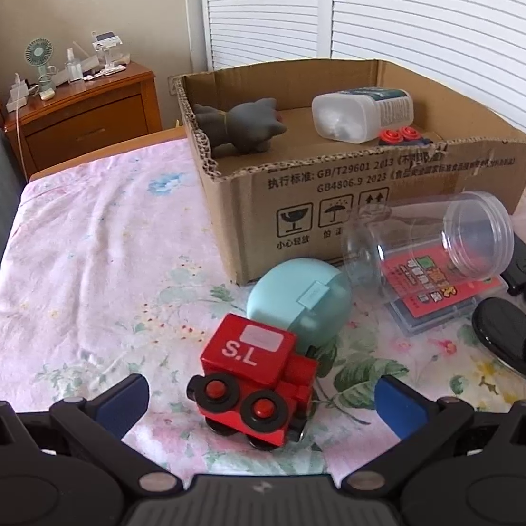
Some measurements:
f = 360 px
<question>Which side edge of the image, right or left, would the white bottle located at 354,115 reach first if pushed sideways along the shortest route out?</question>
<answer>right</answer>
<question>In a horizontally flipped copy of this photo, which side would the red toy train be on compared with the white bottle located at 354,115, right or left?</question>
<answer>right</answer>
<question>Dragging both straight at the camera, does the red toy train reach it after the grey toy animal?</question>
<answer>no</answer>
